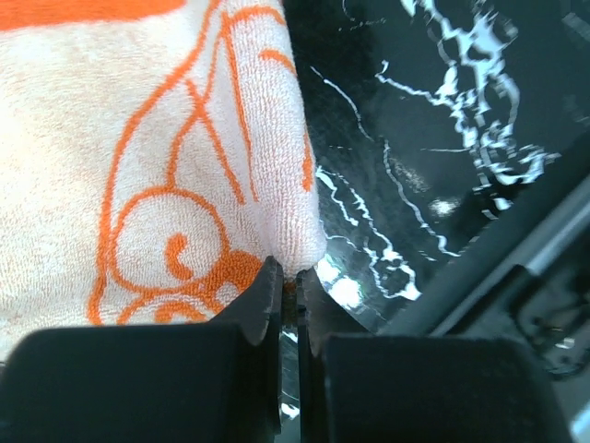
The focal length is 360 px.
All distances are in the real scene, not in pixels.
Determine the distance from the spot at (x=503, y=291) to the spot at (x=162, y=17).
10.2 in
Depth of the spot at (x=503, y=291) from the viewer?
9.6 in
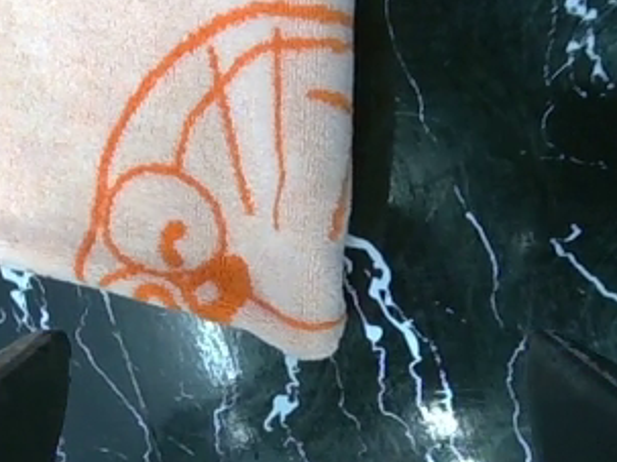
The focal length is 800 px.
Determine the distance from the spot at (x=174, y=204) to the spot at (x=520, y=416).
6.2 in
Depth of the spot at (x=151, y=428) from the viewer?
14.8 in
